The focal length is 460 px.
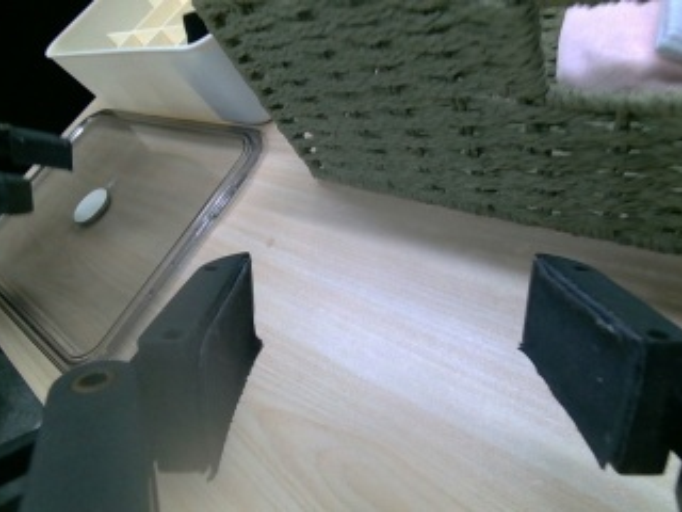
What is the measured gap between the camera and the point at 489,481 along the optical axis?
6.18 inches

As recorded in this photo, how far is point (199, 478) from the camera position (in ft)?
0.686

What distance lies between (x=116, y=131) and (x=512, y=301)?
16.67 inches

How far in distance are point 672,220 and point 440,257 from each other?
0.296 feet

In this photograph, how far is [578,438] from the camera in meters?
0.151

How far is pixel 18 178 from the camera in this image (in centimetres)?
26.7

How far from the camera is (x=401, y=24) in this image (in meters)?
0.148

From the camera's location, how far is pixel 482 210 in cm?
20.9

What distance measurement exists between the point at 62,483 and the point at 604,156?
16.1cm

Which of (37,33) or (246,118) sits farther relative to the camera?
(37,33)

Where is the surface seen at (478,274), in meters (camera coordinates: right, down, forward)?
(0.060, 0.008, 0.200)

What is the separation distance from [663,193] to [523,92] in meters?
0.056

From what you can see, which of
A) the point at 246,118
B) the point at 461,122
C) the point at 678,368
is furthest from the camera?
the point at 246,118

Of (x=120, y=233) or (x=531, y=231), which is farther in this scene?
(x=120, y=233)

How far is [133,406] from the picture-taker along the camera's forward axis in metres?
0.061

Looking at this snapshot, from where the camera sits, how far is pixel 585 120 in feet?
0.461

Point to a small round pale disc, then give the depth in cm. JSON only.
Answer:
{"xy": [92, 208], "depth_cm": 38.6}

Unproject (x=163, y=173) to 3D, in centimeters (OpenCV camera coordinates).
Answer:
(-14.2, -6.6, 37.0)
